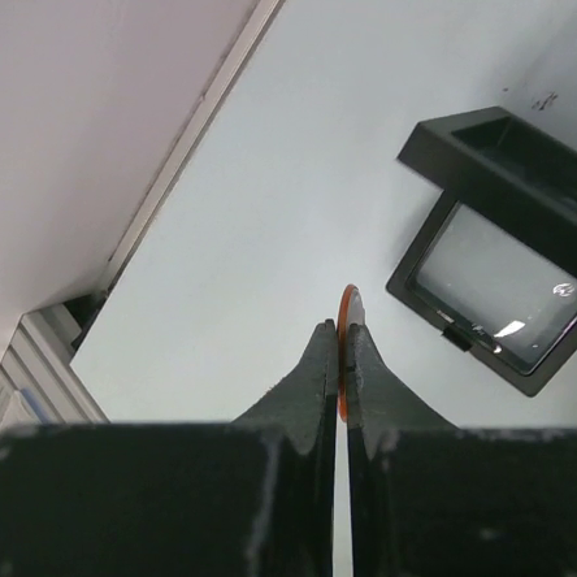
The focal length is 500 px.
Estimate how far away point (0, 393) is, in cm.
38.8
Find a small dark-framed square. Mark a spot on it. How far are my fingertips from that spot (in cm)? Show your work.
Where the fingertips would meet: at (351, 335), depth ≈ 14.9 cm
Small dark-framed square: at (525, 367), depth ≈ 17.9 cm
Ahead = object depth − fingertip depth = 17.9 − 14.9 = 3.0 cm
Right of the fingertips ≈ 6.2 cm
Down from the fingertips ≈ 1.5 cm
Straight-line distance = √(ahead² + right² + down²) = √(3.0² + 6.2² + 1.5²) = 7.0 cm
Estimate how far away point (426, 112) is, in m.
0.185
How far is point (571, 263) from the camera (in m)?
0.106
